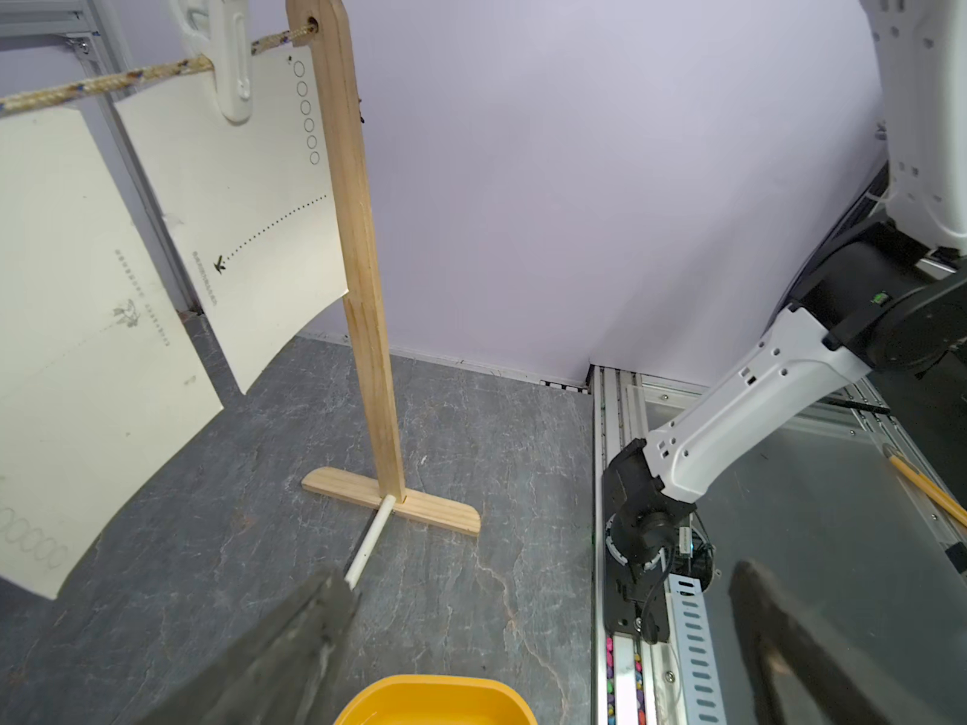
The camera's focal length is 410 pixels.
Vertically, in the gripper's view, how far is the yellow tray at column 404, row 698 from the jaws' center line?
Down: 299 millimetres.
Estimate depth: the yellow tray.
336 millimetres.
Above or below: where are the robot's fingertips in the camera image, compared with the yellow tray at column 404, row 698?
Above.
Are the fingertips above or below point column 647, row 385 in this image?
Below.
